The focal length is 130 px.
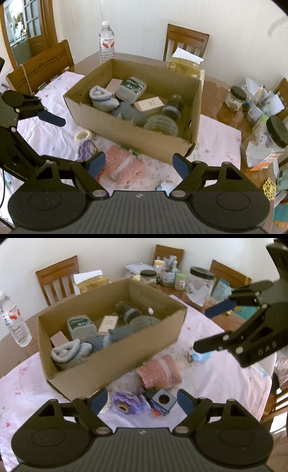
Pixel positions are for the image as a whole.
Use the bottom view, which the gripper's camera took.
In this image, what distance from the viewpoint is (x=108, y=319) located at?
13.89 inches

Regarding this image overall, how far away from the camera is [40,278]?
71.3cm

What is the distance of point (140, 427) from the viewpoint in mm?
217

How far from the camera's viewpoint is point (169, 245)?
40.35 inches

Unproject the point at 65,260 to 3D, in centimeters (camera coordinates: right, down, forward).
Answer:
(-65.3, -83.0, 75.3)

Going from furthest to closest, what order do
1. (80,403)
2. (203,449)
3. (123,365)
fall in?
(123,365), (80,403), (203,449)

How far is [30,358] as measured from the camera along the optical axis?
292 mm

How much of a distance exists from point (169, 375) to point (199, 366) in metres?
0.100

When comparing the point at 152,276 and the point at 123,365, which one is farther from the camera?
the point at 152,276

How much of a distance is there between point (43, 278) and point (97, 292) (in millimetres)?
948

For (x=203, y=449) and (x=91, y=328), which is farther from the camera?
(x=91, y=328)

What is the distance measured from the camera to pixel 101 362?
0.195m

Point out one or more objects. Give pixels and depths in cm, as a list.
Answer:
- tablecloth [207, 382]: 27.0 cm

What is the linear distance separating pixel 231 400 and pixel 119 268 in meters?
1.502

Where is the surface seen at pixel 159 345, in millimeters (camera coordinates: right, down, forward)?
(36, -29, 288)

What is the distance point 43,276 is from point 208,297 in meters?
1.203

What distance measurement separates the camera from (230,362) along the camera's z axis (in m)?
0.303

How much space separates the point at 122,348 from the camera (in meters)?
0.205
